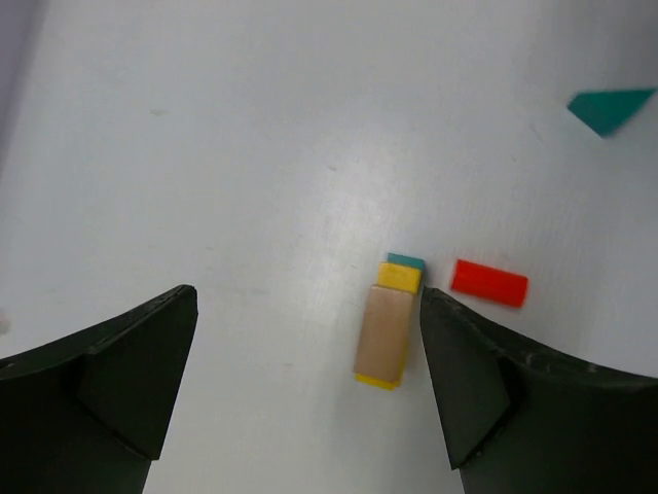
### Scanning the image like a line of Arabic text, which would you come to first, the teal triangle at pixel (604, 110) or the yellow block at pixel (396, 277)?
the teal triangle

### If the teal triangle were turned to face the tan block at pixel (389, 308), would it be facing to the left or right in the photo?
left

